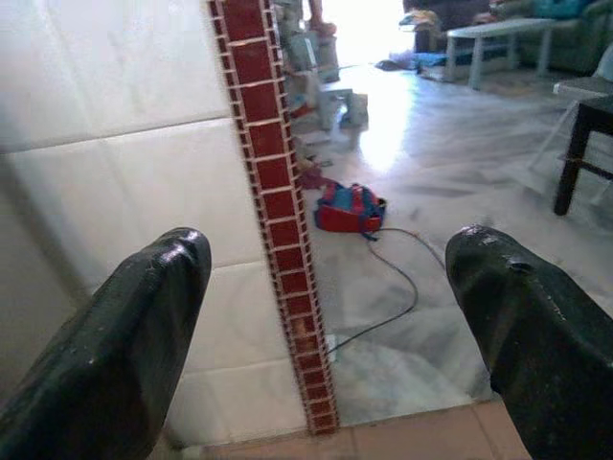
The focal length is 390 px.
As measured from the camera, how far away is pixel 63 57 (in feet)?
1.533

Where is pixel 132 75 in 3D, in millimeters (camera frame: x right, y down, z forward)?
(-214, -190, 485)

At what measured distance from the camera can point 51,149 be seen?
0.519 m

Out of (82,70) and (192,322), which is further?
(82,70)

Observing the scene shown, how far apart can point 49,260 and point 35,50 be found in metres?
0.259

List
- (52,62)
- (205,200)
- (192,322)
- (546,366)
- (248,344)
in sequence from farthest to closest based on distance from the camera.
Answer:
(248,344) → (205,200) → (52,62) → (192,322) → (546,366)

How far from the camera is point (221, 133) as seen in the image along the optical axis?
1.757 feet

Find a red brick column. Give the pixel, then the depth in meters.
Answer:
[272,191], 0.579 meters

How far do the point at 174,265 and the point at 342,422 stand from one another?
0.915 meters

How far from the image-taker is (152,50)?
474mm

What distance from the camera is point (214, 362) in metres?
0.762

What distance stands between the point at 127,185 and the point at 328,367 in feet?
1.676

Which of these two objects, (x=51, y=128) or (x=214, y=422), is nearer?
(x=51, y=128)

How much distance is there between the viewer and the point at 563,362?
62 millimetres

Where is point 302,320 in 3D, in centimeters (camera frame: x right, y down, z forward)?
(-0.9, 16.5, 71.5)

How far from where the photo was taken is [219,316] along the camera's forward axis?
702mm

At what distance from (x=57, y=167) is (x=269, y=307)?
38.9 cm

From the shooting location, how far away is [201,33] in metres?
0.469
